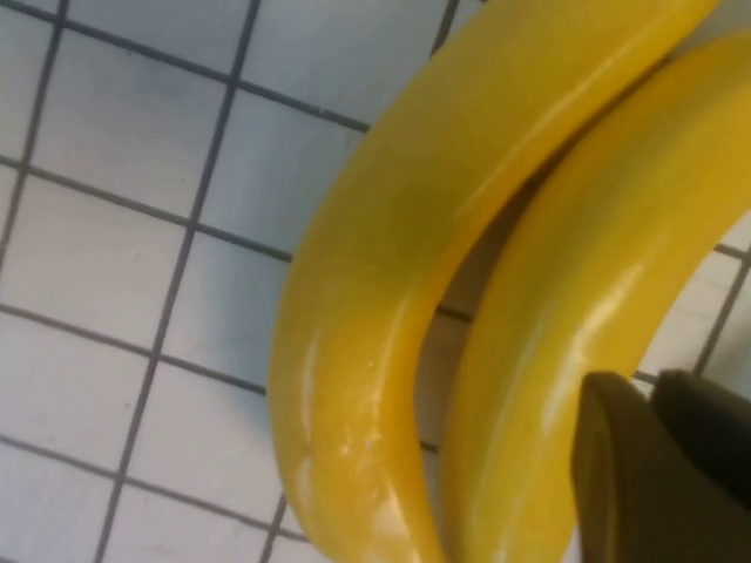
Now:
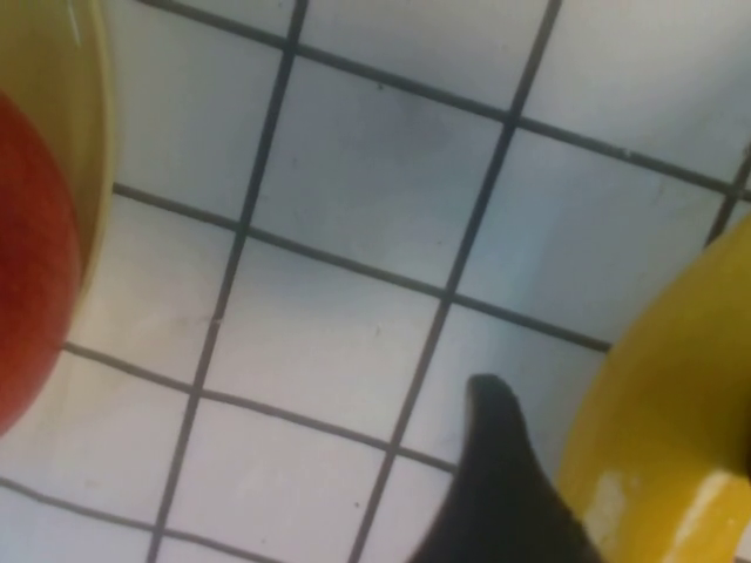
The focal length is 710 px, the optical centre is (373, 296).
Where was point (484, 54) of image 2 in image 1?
[207, 30]
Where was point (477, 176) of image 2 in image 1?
[208, 127]
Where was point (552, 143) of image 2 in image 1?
[264, 102]
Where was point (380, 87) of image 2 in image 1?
[129, 54]
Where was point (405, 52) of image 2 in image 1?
[147, 27]
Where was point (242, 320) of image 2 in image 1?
[26, 244]
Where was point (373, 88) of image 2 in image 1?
[124, 54]
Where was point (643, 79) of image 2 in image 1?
[328, 53]
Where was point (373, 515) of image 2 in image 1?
[141, 413]
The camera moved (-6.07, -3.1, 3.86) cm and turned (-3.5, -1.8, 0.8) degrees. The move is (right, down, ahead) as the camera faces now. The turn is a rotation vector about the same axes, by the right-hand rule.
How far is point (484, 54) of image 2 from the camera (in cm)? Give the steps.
Same point in image 1: (207, 30)
Lens distortion: small
With the camera's turn undone = (207, 30) rotated by (3.5, 1.8, -0.8) degrees = (222, -16)
Shift in x = 222 - 484 = -262 px
Pixels from centre = 222 - 373 = -151 px
Depth = (focal length * move right - pixels from centre * move ahead) / shift = (710 * (-6.07) - (-151) * 3.86) / (-262) = (-4309.7 - (-582.86)) / (-262) = -3726.84 / (-262) = 14.2 cm
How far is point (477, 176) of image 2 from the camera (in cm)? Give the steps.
Same point in image 1: (208, 127)
Lens distortion: small
With the camera's turn undone = (208, 127) rotated by (3.5, 1.8, -0.8) degrees = (226, 84)
Shift in x = 226 - 477 = -251 px
Pixels from centre = 226 - 373 = -147 px
Depth = (focal length * move right - pixels from centre * move ahead) / shift = (710 * (-6.07) - (-147) * 3.86) / (-251) = (-4309.7 - (-567.42)) / (-251) = -3742.28 / (-251) = 14.9 cm
